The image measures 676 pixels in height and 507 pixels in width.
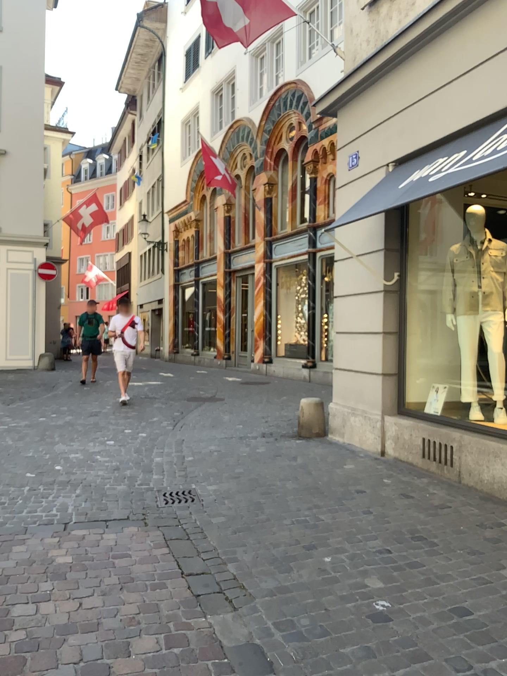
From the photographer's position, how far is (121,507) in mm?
4023

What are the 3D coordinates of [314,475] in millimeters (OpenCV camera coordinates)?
(499, 1164, 4758)

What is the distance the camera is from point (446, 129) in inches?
181

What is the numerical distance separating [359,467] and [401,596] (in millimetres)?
2250

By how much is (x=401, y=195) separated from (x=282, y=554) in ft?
8.86

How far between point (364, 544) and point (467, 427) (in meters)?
1.59

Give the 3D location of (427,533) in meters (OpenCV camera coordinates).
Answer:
(1.06, 1.20, 3.47)

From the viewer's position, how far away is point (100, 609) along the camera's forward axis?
8.42 feet

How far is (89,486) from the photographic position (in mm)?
4480

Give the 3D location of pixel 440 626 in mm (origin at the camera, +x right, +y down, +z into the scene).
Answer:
(805, 1252, 2459)

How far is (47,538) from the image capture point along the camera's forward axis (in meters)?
3.36

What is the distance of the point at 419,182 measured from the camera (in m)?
4.23

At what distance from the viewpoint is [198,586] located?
286 cm

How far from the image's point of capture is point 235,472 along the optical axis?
4.88 m

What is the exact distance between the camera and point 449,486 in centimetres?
439

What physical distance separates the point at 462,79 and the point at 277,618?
4094 mm

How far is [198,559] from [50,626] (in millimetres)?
938
